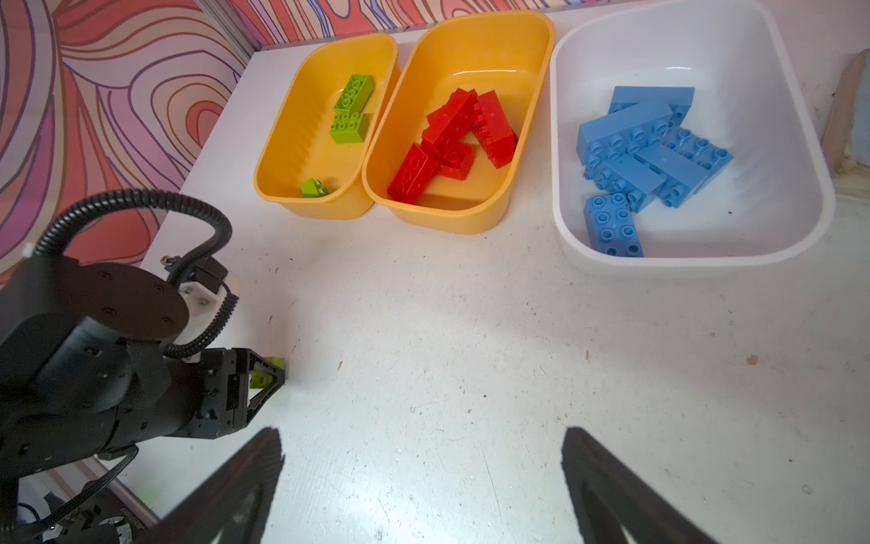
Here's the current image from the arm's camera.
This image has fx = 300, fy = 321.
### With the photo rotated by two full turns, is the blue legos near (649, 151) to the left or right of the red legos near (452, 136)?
right

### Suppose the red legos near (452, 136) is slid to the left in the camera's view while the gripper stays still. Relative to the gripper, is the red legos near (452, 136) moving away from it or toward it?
toward it

